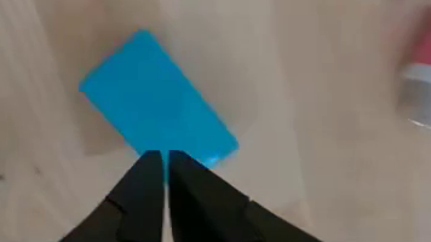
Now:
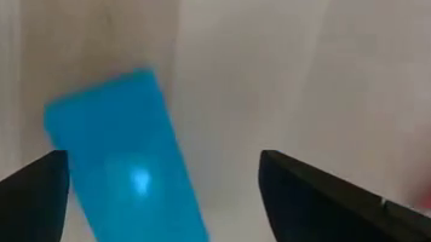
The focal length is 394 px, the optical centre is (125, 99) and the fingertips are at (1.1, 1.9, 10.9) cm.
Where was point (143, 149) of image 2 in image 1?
[158, 85]
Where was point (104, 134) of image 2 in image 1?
[127, 83]
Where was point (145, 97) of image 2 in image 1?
[148, 50]
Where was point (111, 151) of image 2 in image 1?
[139, 98]
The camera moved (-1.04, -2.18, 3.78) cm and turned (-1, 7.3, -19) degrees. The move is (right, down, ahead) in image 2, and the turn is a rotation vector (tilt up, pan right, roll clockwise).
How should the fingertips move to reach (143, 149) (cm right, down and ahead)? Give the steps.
Match in image 1: (158, 85)
Lens distortion: small
Corrected for the turn = (158, 85) rotated by (1, -7.3, 19) degrees = (113, 82)
Parallax in y = 82 - 149 = -67 px
Pixels from centre = 82 - 99 = -17 px
Depth = (focal length · move down - pixels from centre · move ahead) / parallax = (394 · (-2.18) - (-17) · 3.78) / (-67) = (-858.92 - (-64.26)) / (-67) = -794.66 / (-67) = 11.9 cm
Right of the camera = (x - centre x) · depth / focal length = (143 - 125) · 11.9 / 394 = 0.5 cm
Down from the camera = (y - centre y) · depth / focal length = (149 - 99) · 11.9 / 394 = 1.5 cm
Offset = (right, down, depth) - fingertips = (0.5, 1.5, 11.9) - (1.1, 1.9, 10.9) = (-0.6, -0.4, 1.0) cm
If I closed now, would that point be between the fingertips? maybe
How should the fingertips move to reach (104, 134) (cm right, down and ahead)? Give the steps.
Match in image 1: (127, 83)
Lens distortion: small
Corrected for the turn = (127, 83) rotated by (1, -7.3, 19) degrees = (84, 69)
Parallax in y = 69 - 134 = -65 px
Pixels from centre = 69 - 99 = -30 px
Depth = (focal length · move down - pixels from centre · move ahead) / parallax = (394 · (-2.18) - (-30) · 3.78) / (-65) = (-858.92 - (-113.4)) / (-65) = -745.52 / (-65) = 11.5 cm
Right of the camera = (x - centre x) · depth / focal length = (104 - 125) · 11.5 / 394 = -0.6 cm
Down from the camera = (y - centre y) · depth / focal length = (134 - 99) · 11.5 / 394 = 1.0 cm
Offset = (right, down, depth) - fingertips = (-0.6, 1.0, 11.5) - (1.1, 1.9, 10.9) = (-1.7, -0.9, 0.6) cm
If I closed now, would that point be between the fingertips? maybe
